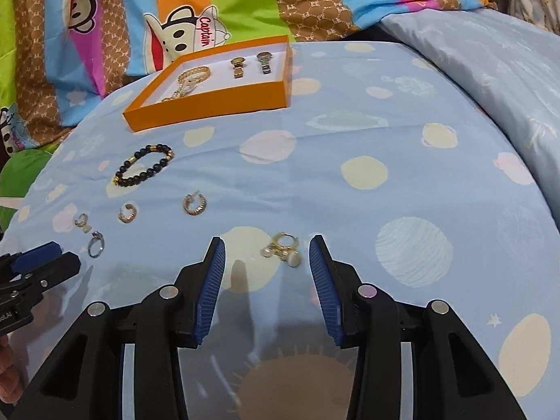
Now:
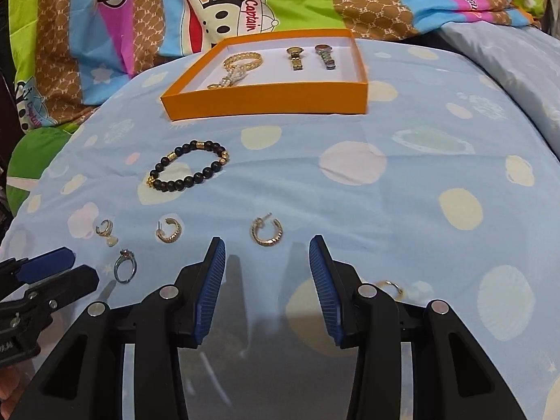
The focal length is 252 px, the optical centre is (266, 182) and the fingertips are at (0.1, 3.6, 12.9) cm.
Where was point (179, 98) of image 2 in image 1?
[137, 112]
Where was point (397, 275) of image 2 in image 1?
[295, 228]
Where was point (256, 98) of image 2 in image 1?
[197, 105]
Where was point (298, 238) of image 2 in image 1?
[217, 207]
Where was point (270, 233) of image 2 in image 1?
[196, 205]
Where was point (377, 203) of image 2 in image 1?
[284, 174]
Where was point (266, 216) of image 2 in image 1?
[195, 193]
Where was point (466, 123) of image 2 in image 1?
[385, 102]
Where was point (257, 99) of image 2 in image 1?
[198, 105]
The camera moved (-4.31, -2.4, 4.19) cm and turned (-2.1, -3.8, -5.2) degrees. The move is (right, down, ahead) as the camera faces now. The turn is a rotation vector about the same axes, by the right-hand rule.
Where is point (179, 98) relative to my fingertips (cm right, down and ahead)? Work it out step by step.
Same point in image 1: (137, 112)
Lens distortion: too large to triangulate
Depth ≈ 23.9 cm
Right of the camera ≈ -9.1 cm
Down from the camera ≈ -8.6 cm
From the fingertips = (right, down, depth) − fingertips = (-9.1, -8.6, 23.9) − (0.1, 3.6, 12.9) = (-9.2, -12.2, 11.0) cm
If I closed now, would that point be between the fingertips? no
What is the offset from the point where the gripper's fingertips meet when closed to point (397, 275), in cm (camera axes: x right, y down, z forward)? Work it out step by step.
Same point in image 1: (295, 228)
Lens distortion: too large to triangulate
Depth ≈ 11.4 cm
Right of the camera ≈ 6.9 cm
Down from the camera ≈ 4.9 cm
From the fingertips = (right, down, depth) − fingertips = (6.9, 4.9, 11.4) − (0.1, 3.6, 12.9) = (6.8, 1.3, -1.5) cm
If I closed now, would that point be between the fingertips? no
